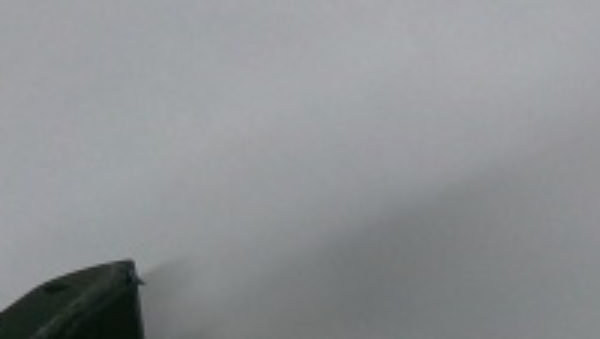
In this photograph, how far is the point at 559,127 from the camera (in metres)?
0.12

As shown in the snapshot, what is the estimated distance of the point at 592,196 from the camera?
0.376 feet

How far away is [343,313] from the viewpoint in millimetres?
112

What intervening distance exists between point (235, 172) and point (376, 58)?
0.122 feet

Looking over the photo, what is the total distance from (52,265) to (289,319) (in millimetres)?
44

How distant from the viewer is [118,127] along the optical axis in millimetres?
136

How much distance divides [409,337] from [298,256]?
25mm

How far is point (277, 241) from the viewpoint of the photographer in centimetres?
12.0

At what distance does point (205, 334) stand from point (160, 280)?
1.4cm

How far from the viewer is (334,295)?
0.11 meters

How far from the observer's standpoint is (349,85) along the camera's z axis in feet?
0.44

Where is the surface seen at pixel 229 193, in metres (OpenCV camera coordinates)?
(-0.013, 0.005, 0.126)

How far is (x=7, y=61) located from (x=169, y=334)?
0.07 metres

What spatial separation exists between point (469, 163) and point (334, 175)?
26 millimetres

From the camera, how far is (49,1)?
0.15 meters

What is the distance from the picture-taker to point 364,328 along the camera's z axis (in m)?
0.11

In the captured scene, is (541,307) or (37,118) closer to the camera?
(541,307)

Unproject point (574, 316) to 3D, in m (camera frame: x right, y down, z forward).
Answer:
(0.047, 0.025, 0.105)

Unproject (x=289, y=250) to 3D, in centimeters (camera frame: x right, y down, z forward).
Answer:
(-0.2, 1.5, 11.9)
